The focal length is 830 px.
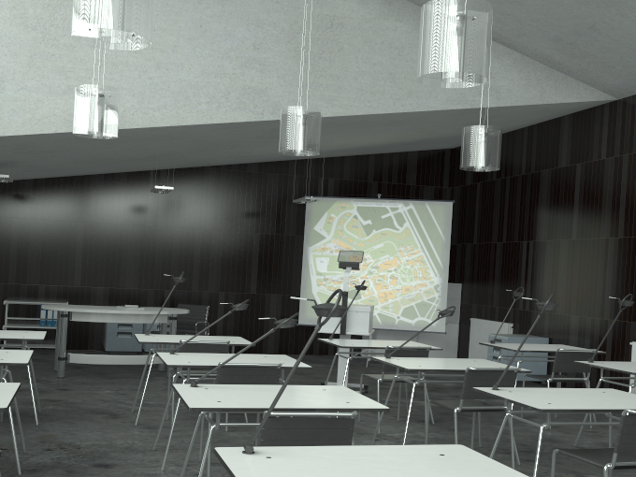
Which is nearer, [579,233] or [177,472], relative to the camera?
[177,472]

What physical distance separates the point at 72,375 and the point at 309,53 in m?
4.20

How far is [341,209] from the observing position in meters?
11.5

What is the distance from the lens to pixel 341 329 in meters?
8.07

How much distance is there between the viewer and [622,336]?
28.3 ft

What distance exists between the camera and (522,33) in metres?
8.30

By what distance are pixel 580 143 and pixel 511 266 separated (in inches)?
78.1

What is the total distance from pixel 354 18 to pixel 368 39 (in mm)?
248

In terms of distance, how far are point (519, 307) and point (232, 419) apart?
5147mm

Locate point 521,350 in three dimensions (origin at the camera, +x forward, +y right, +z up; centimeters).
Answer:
(715, 176, -97)

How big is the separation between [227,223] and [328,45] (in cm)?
429

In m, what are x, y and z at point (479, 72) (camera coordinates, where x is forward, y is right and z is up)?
(4.11, 0.79, 0.81)

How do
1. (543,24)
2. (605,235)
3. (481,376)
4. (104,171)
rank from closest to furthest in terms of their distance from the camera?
(481,376) < (543,24) < (605,235) < (104,171)

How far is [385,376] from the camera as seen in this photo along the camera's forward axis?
6820mm

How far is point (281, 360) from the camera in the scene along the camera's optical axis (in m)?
5.41

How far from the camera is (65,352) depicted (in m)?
8.60

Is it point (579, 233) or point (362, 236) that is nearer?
point (579, 233)

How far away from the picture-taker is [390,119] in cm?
879

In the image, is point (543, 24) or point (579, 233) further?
point (579, 233)

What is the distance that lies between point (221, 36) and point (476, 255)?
18.2ft

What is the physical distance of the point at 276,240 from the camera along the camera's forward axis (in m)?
12.1

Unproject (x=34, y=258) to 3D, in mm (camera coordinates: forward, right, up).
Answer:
(11116, -3822, -272)

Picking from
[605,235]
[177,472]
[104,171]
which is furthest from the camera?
[104,171]
